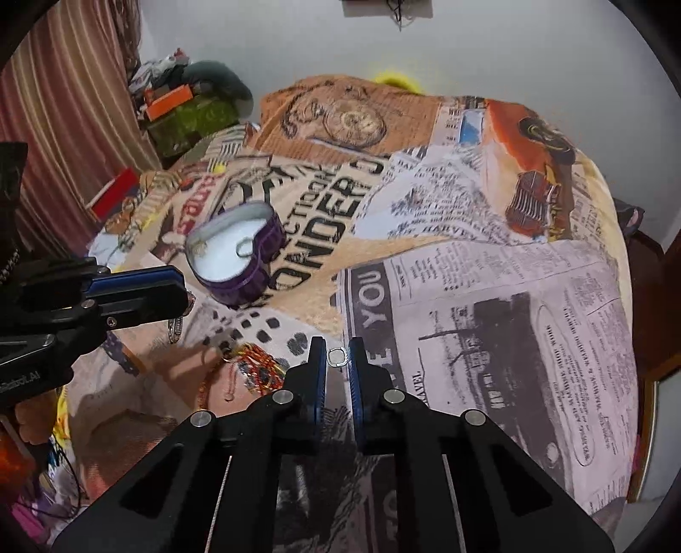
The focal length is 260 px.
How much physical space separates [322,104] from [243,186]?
306 mm

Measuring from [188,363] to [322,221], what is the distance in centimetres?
18.0

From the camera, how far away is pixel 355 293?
16.6 cm

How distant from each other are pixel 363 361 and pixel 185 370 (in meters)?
0.124

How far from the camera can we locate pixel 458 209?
215 millimetres

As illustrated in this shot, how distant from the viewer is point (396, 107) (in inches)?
20.00

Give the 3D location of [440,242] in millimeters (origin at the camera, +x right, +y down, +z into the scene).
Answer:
(82, -30, 186)

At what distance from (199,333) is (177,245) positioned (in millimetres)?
135

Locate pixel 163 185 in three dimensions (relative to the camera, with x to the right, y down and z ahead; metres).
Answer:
(-0.607, -0.345, 0.759)

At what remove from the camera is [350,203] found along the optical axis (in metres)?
0.265

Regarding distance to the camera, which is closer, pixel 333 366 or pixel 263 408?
pixel 263 408

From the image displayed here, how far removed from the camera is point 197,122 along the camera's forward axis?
1.192 metres

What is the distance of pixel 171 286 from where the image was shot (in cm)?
10.4

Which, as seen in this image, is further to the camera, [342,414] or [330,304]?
[330,304]

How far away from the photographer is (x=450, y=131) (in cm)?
47.7

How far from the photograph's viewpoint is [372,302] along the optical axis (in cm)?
16.1

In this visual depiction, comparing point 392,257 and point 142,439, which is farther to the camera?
point 392,257

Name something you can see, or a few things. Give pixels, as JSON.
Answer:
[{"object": "small ring", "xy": [338, 356]}]
